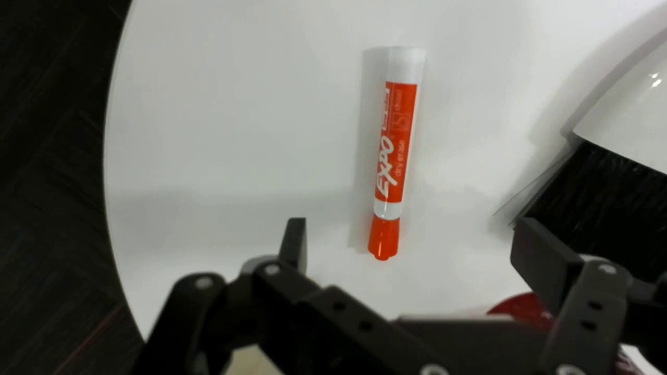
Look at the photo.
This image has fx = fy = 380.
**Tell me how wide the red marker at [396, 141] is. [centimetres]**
1.6 centimetres

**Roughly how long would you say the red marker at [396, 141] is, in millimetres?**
118 millimetres

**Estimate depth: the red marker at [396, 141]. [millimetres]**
195 millimetres

